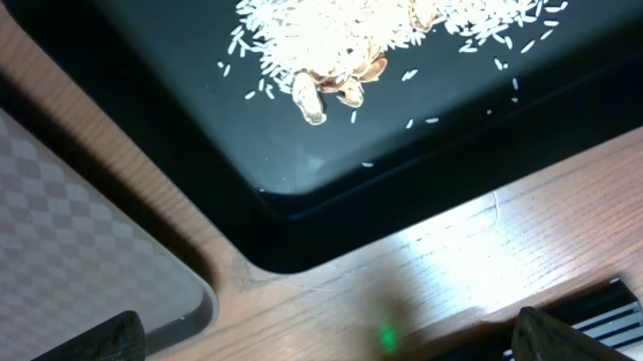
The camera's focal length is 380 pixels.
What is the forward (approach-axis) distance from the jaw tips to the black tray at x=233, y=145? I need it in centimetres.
About 13.2 centimetres along the axis.

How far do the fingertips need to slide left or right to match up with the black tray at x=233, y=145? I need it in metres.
My estimate is 0.050 metres left.

